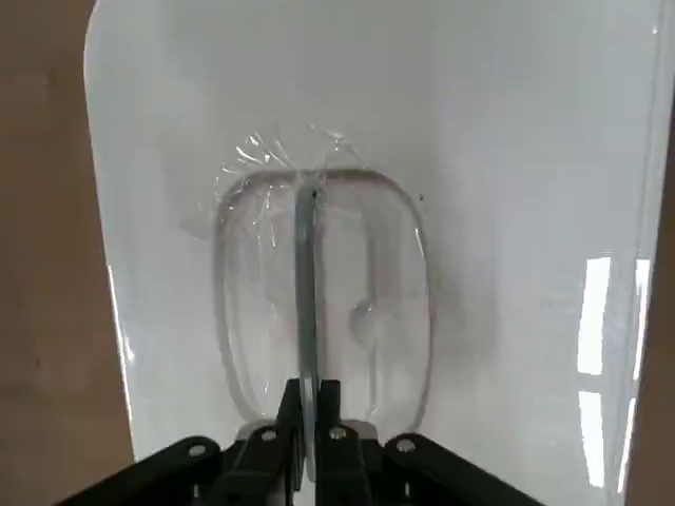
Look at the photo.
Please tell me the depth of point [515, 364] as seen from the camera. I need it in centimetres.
22.7

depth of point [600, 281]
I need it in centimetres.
21.7

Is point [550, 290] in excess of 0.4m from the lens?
no

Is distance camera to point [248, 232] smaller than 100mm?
no

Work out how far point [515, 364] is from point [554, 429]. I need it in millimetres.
46

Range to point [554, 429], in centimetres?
23.1

